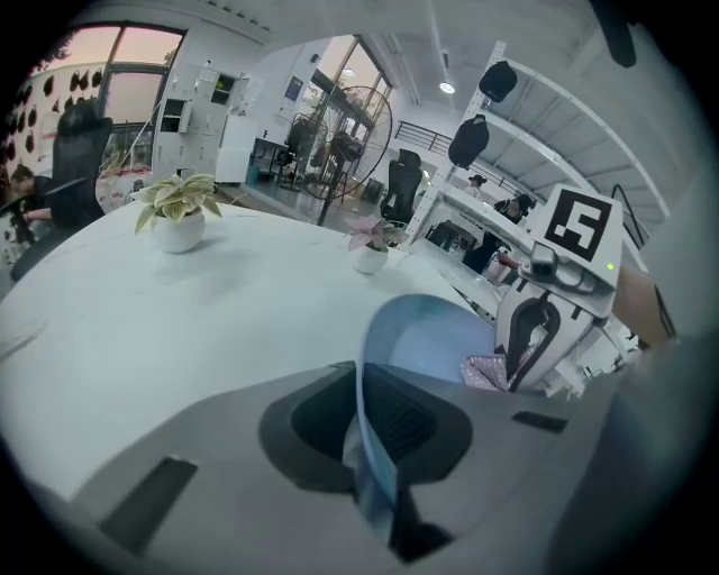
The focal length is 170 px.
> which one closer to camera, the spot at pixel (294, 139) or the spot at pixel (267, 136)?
the spot at pixel (267, 136)
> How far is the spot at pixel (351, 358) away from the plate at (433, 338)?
0.11 meters
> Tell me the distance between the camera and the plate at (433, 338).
0.19 meters
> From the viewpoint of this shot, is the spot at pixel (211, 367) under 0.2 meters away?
yes
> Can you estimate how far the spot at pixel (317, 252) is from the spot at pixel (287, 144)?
3.82 meters
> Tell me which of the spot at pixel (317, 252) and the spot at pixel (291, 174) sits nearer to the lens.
the spot at pixel (317, 252)
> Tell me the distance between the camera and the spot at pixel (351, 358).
0.13 meters
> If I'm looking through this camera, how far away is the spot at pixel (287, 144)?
2.61 meters
